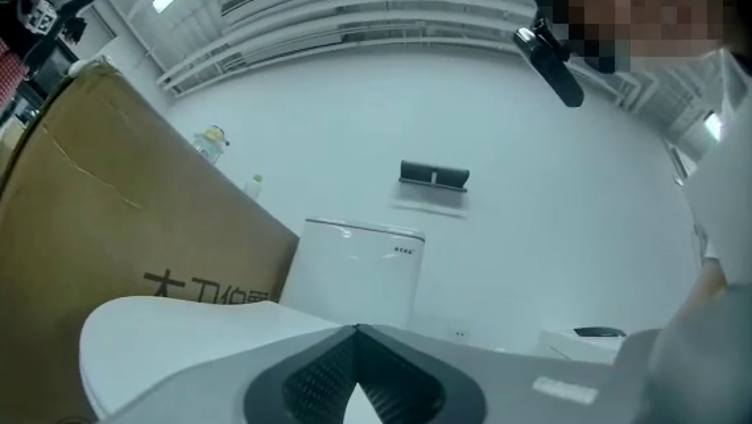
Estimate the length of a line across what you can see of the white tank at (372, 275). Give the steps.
Physical span: about 34.1 cm
Endpoints: (293, 262), (415, 283)
Span in the image = sqrt((415 - 293)^2 + (283 - 262)^2) = 124 px
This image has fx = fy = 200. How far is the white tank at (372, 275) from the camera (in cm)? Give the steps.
Distance = focal length * physical span / span in the image = 200 * 34.1 / 124 = 55.0 cm
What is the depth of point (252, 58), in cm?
183.5
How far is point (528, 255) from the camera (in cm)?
64.8
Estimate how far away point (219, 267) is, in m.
0.360
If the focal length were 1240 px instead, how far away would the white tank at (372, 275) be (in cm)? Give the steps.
Distance = focal length * physical span / span in the image = 1240 * 34.1 / 124 = 341.0 cm
